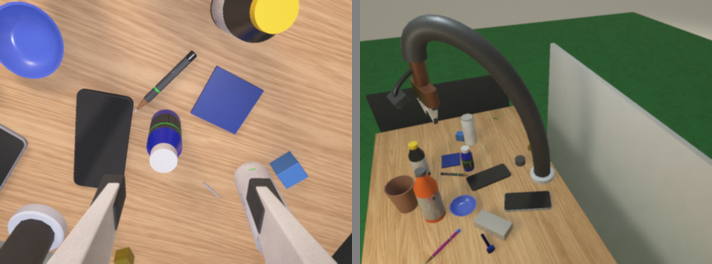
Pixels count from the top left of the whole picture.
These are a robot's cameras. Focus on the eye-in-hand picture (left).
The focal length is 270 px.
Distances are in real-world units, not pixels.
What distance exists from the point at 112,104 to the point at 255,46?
0.20 metres

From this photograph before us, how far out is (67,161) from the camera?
1.337 ft

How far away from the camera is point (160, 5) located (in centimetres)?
31.8

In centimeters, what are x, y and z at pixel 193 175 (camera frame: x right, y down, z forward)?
(2.7, 6.7, 42.0)

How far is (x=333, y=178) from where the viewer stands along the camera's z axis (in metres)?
0.43

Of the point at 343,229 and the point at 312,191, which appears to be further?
the point at 343,229

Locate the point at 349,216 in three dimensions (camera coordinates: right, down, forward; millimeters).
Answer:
(295, 143, 459)

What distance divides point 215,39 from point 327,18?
0.14 meters

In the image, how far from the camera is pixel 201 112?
369mm

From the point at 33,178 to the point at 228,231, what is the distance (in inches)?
13.07

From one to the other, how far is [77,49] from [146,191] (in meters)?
0.23

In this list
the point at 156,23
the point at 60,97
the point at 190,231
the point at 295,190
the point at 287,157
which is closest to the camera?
the point at 156,23

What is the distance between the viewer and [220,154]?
1.327 ft

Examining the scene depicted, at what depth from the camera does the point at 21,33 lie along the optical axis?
32.6 cm

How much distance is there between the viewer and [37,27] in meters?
0.32

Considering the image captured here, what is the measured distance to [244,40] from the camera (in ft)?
0.77

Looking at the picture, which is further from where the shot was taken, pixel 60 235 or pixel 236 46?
pixel 60 235
